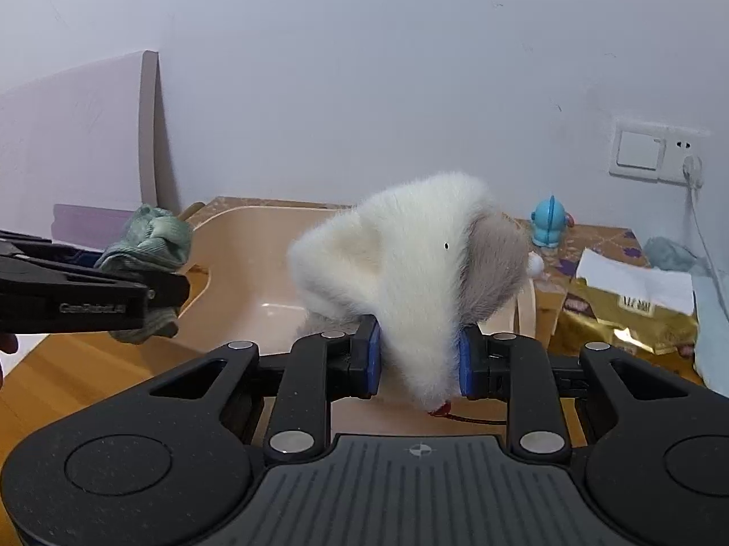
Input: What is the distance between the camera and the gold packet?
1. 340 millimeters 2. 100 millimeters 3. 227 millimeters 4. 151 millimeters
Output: 1
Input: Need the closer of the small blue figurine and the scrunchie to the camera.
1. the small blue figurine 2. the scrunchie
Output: 2
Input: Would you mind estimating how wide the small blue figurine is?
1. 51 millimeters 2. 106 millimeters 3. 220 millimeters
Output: 1
